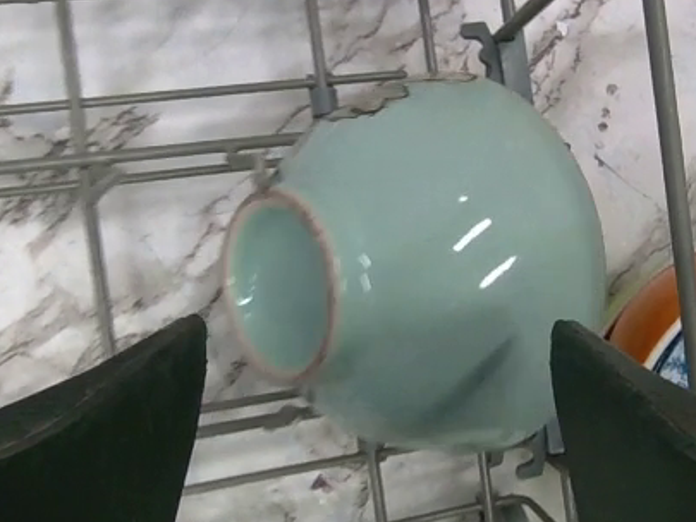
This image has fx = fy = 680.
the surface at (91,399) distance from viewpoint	4.0 inches.
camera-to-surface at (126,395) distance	4.3 inches.
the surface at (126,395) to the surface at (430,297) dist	2.8 inches.
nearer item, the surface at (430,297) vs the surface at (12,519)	The surface at (12,519).
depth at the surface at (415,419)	6.7 inches.
